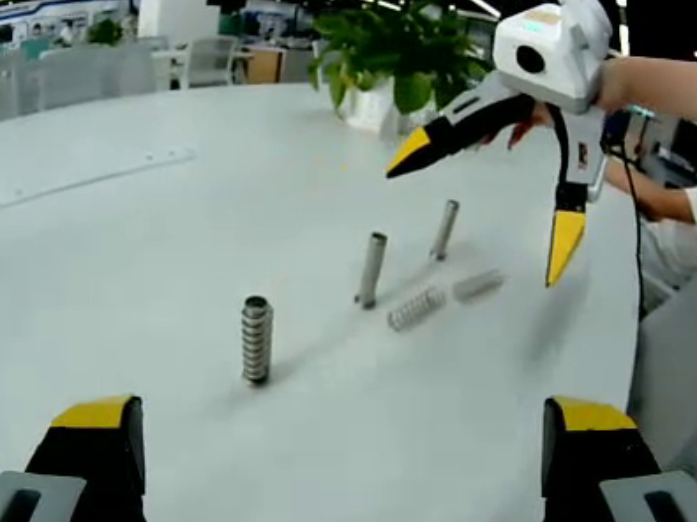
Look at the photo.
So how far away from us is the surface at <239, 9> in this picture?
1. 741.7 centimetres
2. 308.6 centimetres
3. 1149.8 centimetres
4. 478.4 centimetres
2. 308.6 centimetres
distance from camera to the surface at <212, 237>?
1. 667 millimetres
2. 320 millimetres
2. 320 millimetres
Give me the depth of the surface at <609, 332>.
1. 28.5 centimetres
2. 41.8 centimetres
1. 28.5 centimetres
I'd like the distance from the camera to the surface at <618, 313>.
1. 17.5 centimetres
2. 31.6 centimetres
2. 31.6 centimetres
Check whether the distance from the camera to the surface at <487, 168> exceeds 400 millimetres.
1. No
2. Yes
2. Yes
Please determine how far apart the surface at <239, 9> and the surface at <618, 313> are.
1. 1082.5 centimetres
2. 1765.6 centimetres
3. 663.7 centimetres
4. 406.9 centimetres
4. 406.9 centimetres
